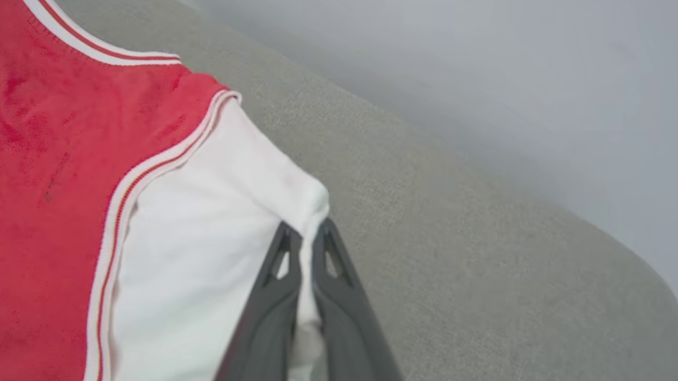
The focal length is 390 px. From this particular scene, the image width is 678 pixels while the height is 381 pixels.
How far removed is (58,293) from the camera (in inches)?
8.57

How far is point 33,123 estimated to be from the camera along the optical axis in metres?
0.251

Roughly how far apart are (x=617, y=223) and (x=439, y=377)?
0.463 m

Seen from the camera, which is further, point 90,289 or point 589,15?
point 589,15

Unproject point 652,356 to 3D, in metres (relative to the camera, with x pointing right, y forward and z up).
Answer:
(0.270, 0.342, -0.143)

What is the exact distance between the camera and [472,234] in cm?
33.9

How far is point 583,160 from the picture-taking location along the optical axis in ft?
1.721

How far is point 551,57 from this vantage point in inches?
17.28

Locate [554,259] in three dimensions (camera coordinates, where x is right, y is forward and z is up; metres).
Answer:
(0.189, 0.355, -0.061)

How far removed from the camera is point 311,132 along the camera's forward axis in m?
0.339

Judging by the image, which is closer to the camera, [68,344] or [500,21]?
[68,344]

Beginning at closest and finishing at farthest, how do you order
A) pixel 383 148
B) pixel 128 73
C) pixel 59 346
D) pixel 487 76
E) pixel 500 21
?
1. pixel 59 346
2. pixel 128 73
3. pixel 383 148
4. pixel 500 21
5. pixel 487 76

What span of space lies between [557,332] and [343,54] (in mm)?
406

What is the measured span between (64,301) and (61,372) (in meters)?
0.042

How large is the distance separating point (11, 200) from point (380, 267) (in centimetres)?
26.1

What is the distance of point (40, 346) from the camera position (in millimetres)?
207

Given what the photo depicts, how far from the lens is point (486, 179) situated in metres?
0.378

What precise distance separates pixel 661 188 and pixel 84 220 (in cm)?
63.3

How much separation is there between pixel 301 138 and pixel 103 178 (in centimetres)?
15.7

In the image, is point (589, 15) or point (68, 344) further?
point (589, 15)

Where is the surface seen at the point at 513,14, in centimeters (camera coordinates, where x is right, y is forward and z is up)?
(17.9, 41.9, 18.1)

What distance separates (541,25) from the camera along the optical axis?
0.417 m

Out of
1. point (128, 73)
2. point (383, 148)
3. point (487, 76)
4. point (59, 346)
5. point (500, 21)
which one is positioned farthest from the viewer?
point (487, 76)
